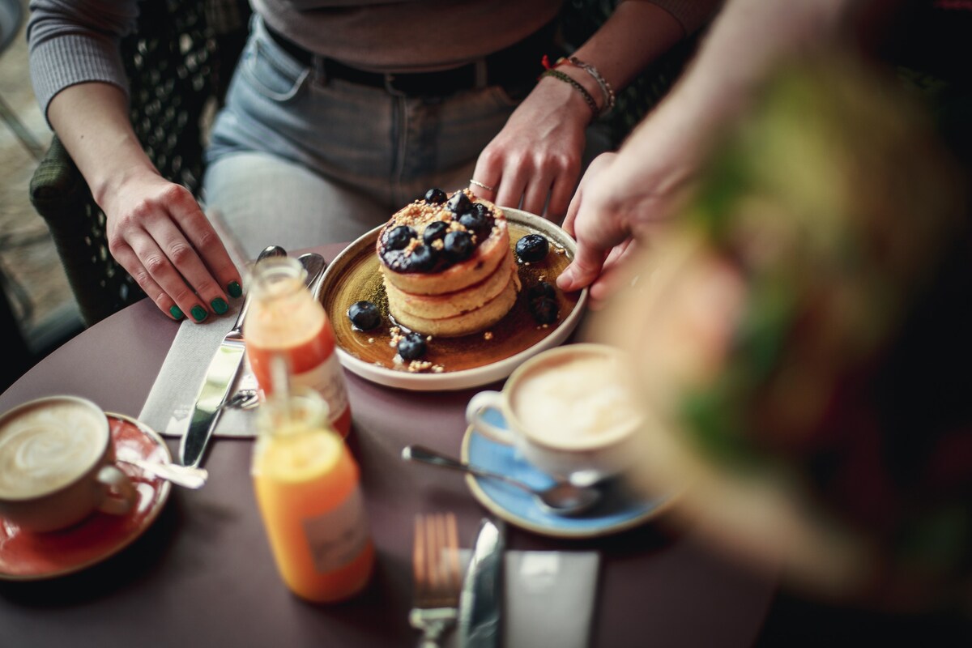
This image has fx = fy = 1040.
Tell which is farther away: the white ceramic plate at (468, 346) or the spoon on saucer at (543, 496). white ceramic plate
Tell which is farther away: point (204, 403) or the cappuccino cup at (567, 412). point (204, 403)
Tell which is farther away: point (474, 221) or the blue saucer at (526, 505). point (474, 221)
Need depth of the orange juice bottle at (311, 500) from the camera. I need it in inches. 24.4
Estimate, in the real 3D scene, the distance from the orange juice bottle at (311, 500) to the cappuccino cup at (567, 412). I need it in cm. 18.2
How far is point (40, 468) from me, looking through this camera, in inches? 27.6
